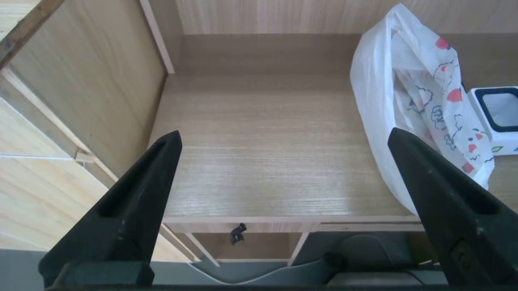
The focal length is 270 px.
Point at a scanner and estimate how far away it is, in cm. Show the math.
Position in the image: (503, 113)
Endpoints: (493, 87), (496, 155)
Size in pixels = sqrt((496 - 493)**2 + (155 - 87)**2) = 68 px
Actual size ~ 12.3 cm
Depth = focal length * actual size / size in pixels = 270 * 12.3 / 68 = 48.8 cm
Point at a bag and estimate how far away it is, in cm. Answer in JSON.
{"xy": [413, 105], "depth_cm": 52.9}
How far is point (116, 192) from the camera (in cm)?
8.9
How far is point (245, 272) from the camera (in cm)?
102.7
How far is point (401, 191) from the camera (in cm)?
38.6
